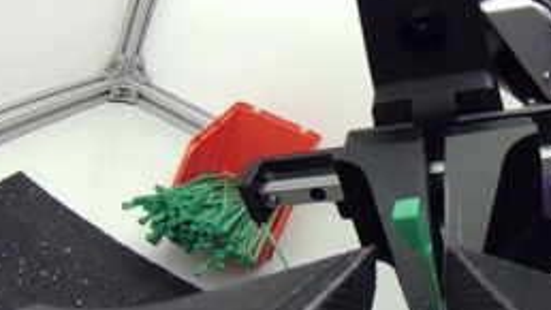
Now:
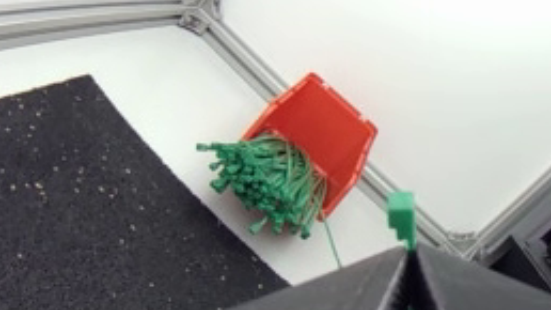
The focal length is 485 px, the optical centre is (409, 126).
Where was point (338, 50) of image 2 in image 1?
[272, 73]
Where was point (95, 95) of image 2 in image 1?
[27, 188]
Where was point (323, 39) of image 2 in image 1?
[255, 68]
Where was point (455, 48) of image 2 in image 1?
hidden
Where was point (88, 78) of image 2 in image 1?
[20, 174]
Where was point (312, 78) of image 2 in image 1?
[241, 106]
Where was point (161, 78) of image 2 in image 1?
[97, 154]
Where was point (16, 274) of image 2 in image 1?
out of view
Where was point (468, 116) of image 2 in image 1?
hidden
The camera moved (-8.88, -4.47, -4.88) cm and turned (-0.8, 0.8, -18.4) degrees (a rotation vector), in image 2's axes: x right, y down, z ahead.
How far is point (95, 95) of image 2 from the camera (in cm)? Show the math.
In image 1: (27, 188)
Lens distortion: too large to triangulate
Estimated depth ≈ 49.2 cm
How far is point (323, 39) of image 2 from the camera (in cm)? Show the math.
In image 1: (255, 68)
Lens distortion: too large to triangulate
Estimated depth ≈ 85.6 cm
